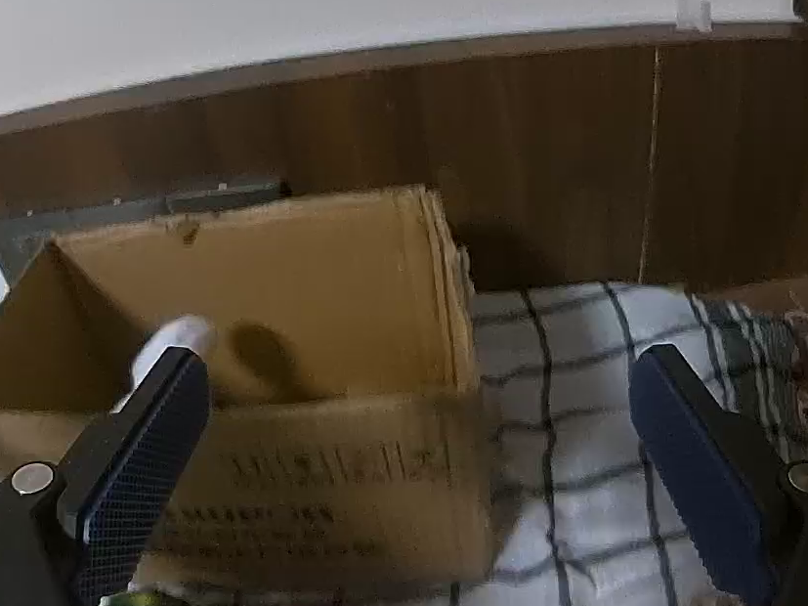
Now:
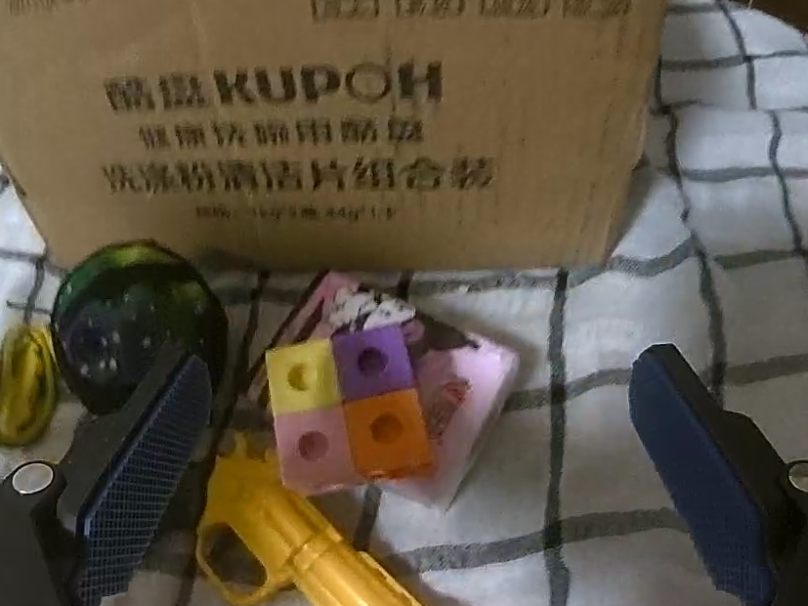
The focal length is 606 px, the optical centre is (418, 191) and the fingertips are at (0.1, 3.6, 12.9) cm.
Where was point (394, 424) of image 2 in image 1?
out of view
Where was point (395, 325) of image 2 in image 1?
out of view
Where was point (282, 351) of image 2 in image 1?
out of view
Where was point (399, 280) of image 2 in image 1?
[334, 597]
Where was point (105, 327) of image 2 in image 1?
out of view
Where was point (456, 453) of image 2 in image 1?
out of view
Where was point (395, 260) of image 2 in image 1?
[330, 580]
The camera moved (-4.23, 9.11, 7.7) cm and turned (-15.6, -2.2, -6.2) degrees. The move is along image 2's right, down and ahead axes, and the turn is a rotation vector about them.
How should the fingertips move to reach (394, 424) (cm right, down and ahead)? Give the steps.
Same point in image 1: out of view, so can't triangulate
Depth by eye ≈ 15.0 cm
Right of the camera ≈ -0.6 cm
Down from the camera ≈ 6.1 cm
Offset = (right, down, depth) - fingertips = (-0.6, 6.1, 15.0) - (0.1, 3.6, 12.9) = (-0.7, 2.5, 2.1) cm
Is that point where the fingertips would close? no
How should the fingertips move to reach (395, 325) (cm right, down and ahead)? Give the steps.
Same point in image 1: out of view, so can't triangulate
Depth by eye ≈ 16.5 cm
Right of the camera = (x - centre x) * depth / focal length = (395 - 418) * 16.5 / 606 = -0.6 cm
Down from the camera = (y - centre y) * depth / focal length = (325 - 191) * 16.5 / 606 = 3.6 cm
Offset = (right, down, depth) - fingertips = (-0.6, 3.6, 16.5) - (0.1, 3.6, 12.9) = (-0.7, 0.0, 3.6) cm
Is that point where the fingertips would close? no
